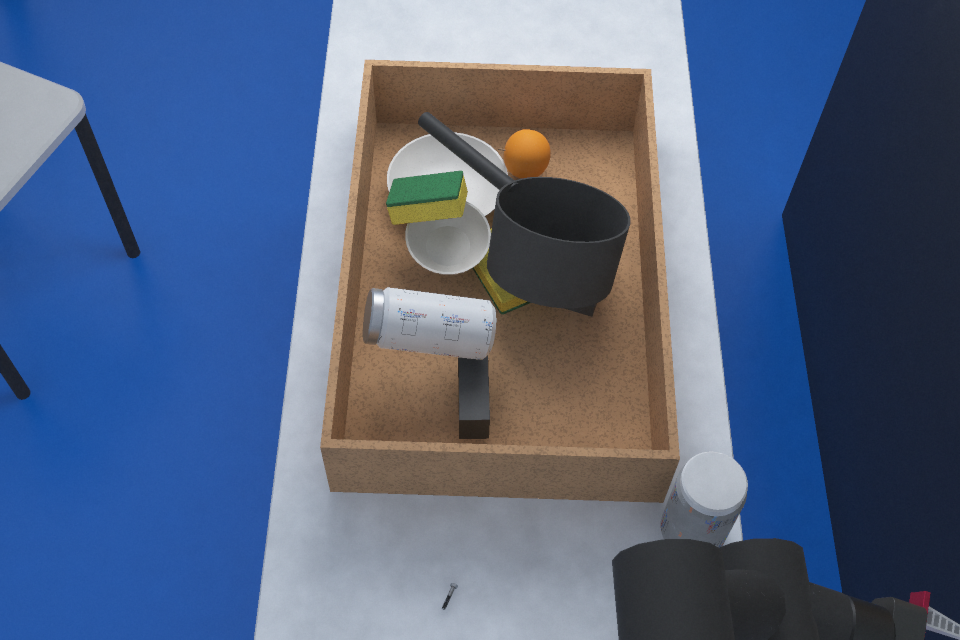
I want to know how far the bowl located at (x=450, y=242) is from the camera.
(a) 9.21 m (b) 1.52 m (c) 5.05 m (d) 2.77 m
(b)
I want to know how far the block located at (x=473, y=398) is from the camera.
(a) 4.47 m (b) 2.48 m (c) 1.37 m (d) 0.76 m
(c)
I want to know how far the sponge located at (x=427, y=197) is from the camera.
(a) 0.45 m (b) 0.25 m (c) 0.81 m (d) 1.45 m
(d)
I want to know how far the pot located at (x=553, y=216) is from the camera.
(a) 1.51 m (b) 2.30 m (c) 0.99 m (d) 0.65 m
(a)
